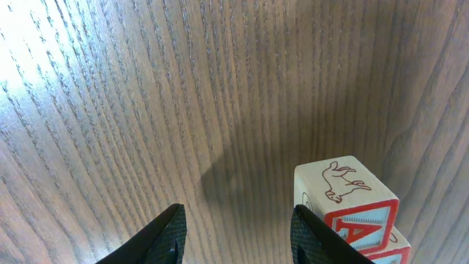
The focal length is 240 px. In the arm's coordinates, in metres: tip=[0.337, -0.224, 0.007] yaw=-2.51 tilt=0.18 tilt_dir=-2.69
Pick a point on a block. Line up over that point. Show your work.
Block: pixel (339, 190)
Going straight down, the gripper lands at: (227, 187)
Error right in the image ≈ 0.040 m
Error up in the image ≈ 0.011 m
Image right, in the arm's axes = (cos(yaw), sin(yaw)) = (cos(-2.51), sin(-2.51)) = (-0.807, -0.590)
Image up, in the arm's axes = (-sin(yaw), cos(yaw)) = (0.590, -0.807)
Move = error right × image right + error up × image up = 0.040 × (-0.807, -0.590) + 0.011 × (0.590, -0.807) = (-0.026, -0.032) m
Goal = tip + move = (0.337, -0.224) + (-0.026, -0.032) = (0.311, -0.256) m
Length of the move = √((-0.026)² + (-0.032)²) = 0.041 m
Lined up before the move (within 0.02 m)? 0.041 ≥ 0.02, so no
